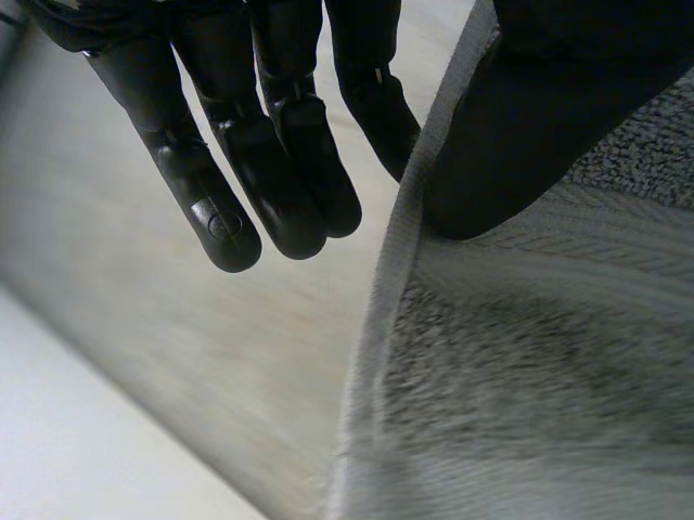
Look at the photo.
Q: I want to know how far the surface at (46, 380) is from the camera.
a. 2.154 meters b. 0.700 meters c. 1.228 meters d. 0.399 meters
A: b.
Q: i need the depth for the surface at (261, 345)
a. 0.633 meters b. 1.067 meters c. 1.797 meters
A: a.
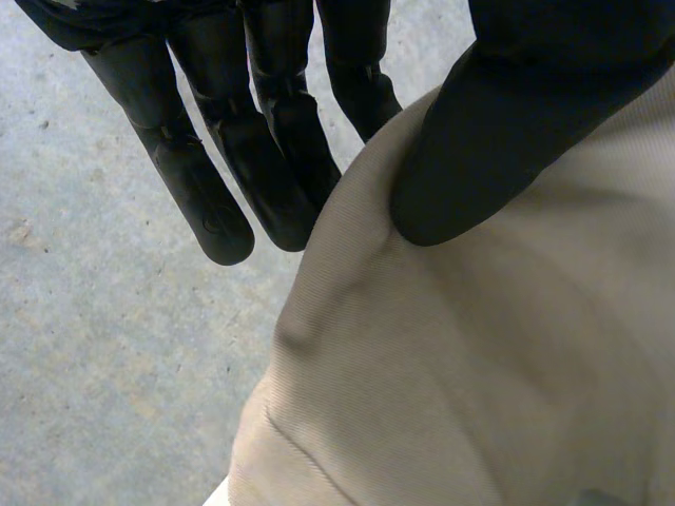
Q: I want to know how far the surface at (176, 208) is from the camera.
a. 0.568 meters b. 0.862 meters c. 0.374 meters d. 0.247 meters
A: a.
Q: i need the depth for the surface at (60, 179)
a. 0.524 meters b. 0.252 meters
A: a.
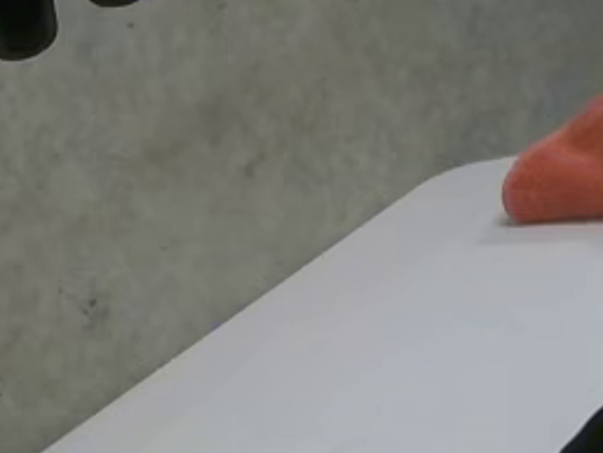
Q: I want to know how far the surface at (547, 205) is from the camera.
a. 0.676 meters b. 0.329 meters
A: a.
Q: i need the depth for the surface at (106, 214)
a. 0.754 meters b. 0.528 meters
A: a.
